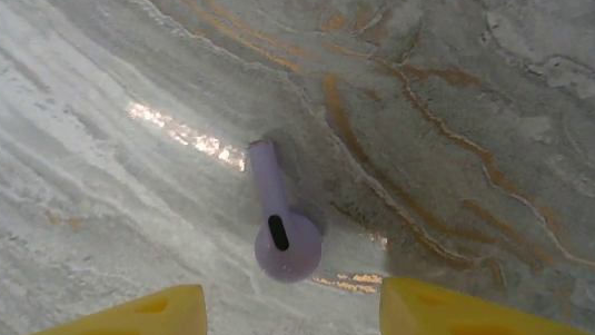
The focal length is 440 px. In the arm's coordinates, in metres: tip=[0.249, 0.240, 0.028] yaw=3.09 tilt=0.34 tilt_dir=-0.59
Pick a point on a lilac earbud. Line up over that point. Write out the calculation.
Lilac earbud: at (284, 238)
Where the gripper would land: (299, 284)
Offset right in the picture ~ -0.002 m
Offset up in the picture ~ 0.014 m
Picture right, in the arm's axes = (cos(yaw), sin(yaw)) = (cos(3.09), sin(3.09)) = (-0.999, 0.052)
Picture up, in the arm's axes = (-sin(yaw), cos(yaw)) = (-0.052, -0.999)
Move = offset right * picture right + offset up * picture up = -0.002 * (-0.999, 0.052) + 0.014 * (-0.052, -0.999) = (0.001, -0.014) m
New position = tip + move = (0.249, 0.240) + (0.001, -0.014) = (0.250, 0.226) m
Length of the move = sqrt(0.001**2 + (-0.014)**2) = 0.014 m
Already lined up (within 0.02 m)? 0.014 < 0.02, so yes
